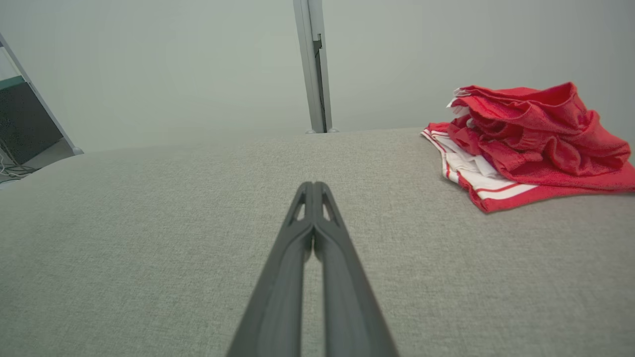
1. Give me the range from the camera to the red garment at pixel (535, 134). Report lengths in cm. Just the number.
22.4
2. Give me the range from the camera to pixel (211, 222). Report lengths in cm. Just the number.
26.3
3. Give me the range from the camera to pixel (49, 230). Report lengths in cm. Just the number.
29.2
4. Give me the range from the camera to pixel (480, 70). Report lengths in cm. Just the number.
59.6
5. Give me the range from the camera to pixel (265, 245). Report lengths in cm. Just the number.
22.8
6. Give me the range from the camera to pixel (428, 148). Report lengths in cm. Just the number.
34.8
